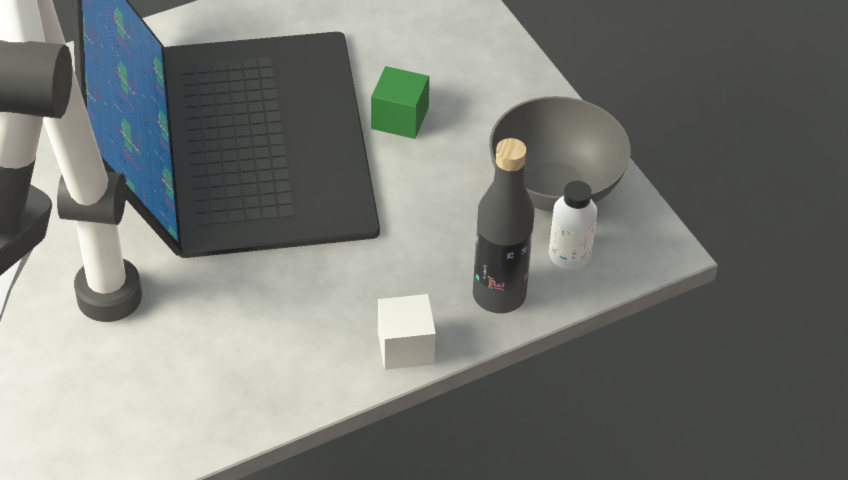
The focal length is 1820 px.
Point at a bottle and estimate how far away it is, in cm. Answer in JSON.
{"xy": [573, 227], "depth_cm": 199.7}
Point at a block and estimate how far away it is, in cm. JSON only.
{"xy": [406, 331], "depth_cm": 192.0}
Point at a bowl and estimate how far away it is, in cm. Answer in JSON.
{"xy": [564, 147], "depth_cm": 215.8}
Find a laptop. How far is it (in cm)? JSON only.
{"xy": [227, 134], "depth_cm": 215.9}
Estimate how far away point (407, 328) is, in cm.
192.3
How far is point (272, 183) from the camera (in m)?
2.109
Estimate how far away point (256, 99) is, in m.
2.198
